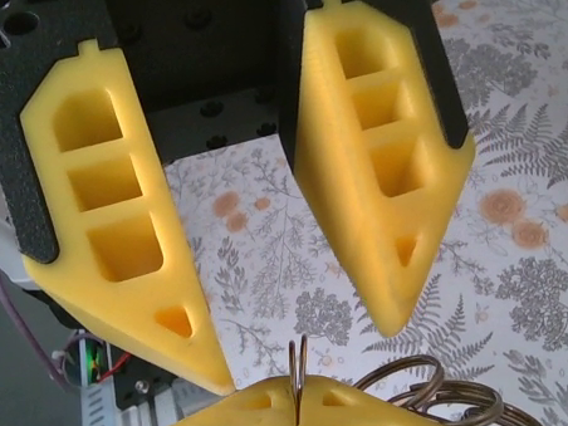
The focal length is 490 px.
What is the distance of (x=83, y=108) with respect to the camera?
89 mm

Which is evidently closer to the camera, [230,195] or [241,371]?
[241,371]

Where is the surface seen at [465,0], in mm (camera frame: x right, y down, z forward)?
(256, -300, 686)

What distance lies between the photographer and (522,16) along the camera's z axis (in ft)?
2.032

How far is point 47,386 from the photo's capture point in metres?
0.575

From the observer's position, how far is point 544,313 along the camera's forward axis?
0.397 m

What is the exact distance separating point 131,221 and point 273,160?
57.0cm

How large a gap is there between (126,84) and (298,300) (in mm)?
432

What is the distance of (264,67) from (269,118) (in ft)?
0.060

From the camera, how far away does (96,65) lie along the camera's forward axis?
88mm

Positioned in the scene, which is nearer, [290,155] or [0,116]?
[0,116]

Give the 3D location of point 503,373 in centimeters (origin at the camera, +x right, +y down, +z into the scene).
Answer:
(17.4, 12.7, 38.3)

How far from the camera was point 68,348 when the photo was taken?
0.591 m

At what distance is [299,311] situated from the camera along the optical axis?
0.496 meters

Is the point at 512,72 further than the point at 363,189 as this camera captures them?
Yes

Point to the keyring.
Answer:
(295,362)

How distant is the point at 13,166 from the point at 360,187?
60 millimetres

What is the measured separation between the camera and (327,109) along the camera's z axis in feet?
0.314
